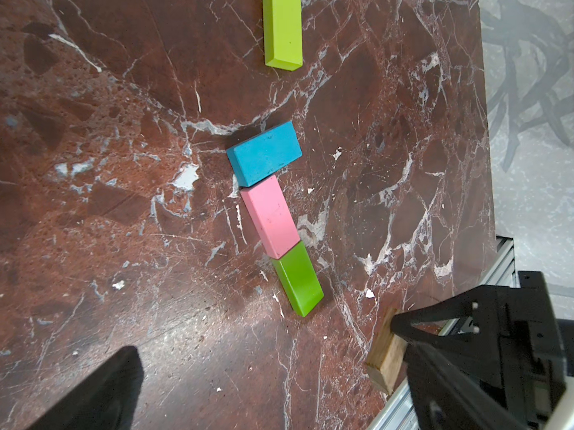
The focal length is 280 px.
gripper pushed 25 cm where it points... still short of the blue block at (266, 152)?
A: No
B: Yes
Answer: A
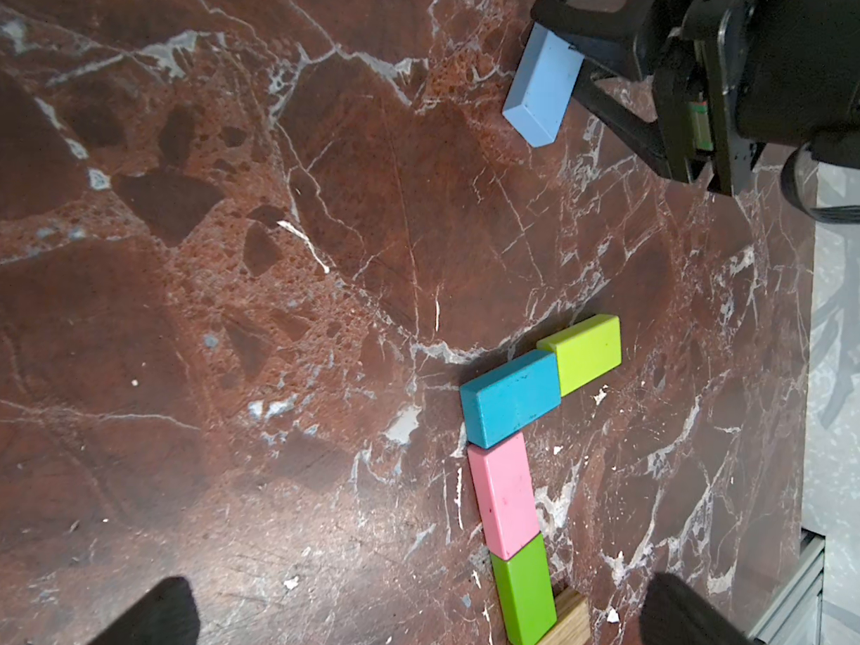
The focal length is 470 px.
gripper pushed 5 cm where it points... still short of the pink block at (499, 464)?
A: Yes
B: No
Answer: A
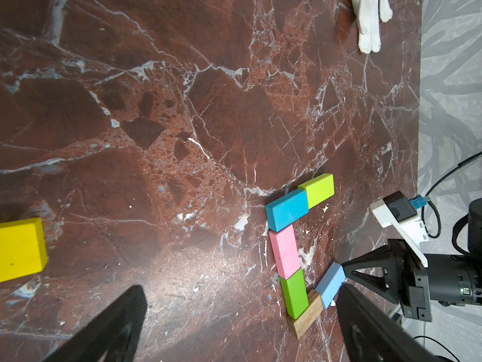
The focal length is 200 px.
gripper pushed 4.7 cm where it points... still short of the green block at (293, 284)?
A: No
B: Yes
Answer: B
